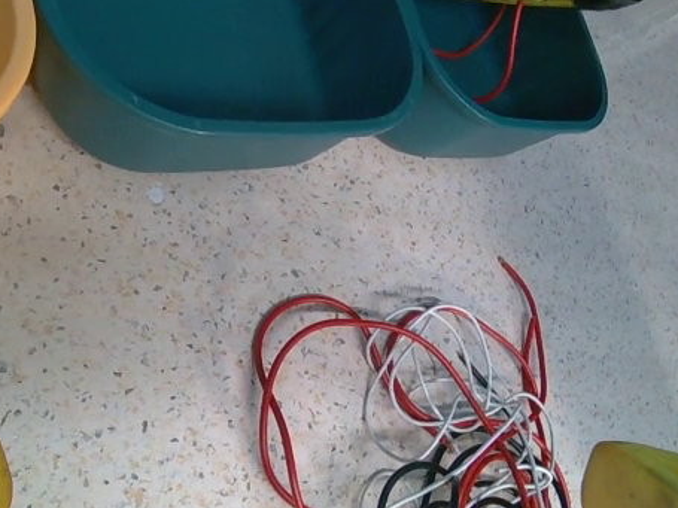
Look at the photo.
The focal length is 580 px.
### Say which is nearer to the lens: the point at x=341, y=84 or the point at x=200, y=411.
point at x=200, y=411

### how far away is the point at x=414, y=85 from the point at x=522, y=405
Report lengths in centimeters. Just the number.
17.8

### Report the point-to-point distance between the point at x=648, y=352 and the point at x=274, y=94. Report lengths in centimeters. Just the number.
32.6

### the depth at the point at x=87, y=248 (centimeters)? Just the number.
21.6

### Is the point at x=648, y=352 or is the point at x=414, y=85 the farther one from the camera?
point at x=648, y=352

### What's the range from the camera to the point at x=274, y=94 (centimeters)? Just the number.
28.9

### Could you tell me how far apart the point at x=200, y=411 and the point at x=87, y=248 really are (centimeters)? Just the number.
7.8

